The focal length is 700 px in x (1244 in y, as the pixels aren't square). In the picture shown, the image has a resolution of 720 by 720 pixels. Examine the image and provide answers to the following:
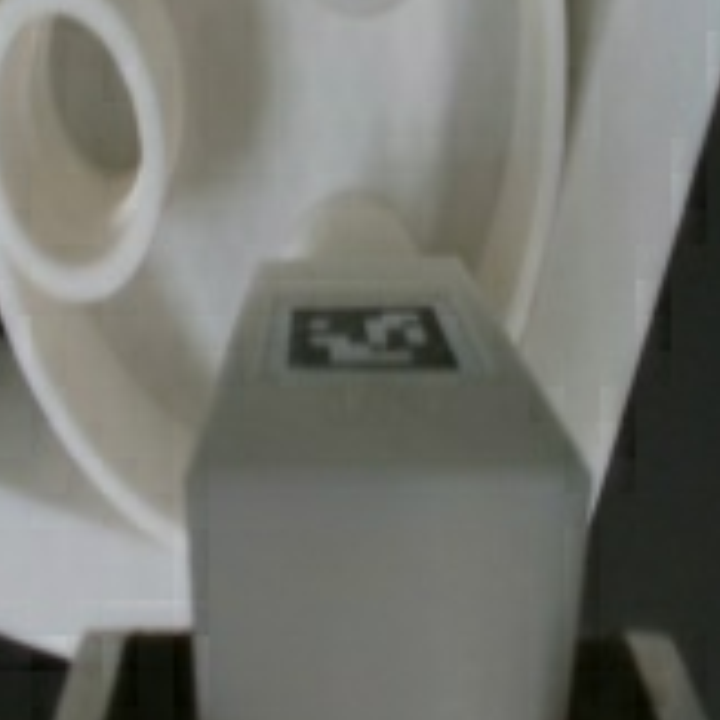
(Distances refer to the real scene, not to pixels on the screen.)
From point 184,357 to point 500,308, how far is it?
0.223ft

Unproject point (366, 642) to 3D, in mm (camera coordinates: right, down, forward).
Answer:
(1, 15, 68)

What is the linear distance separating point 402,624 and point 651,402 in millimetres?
120

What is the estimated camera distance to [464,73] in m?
0.138

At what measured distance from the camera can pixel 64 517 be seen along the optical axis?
13.8 centimetres

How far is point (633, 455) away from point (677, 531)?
18 mm

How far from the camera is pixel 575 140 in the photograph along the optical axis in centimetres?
12.2

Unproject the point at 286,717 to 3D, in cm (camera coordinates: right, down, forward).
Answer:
(-0.7, 1.9, 6.9)

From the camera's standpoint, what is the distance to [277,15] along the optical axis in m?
0.135

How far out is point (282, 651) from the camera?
67mm

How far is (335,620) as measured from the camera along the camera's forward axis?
0.067 m

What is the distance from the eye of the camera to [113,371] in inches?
5.84

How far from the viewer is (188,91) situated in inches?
5.43

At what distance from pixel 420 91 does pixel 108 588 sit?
0.085 meters

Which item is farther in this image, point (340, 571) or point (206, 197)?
point (206, 197)

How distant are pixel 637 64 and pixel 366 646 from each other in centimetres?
7.9

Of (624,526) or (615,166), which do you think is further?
(624,526)

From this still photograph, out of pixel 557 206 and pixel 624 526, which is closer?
pixel 557 206

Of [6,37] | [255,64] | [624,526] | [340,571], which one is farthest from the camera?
[624,526]

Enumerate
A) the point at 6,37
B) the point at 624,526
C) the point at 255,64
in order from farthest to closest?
the point at 624,526 > the point at 255,64 > the point at 6,37

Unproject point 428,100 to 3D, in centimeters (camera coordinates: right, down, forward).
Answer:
(1.4, -2.9, 14.0)

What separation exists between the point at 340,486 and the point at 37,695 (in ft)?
0.507

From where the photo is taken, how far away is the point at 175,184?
0.468ft
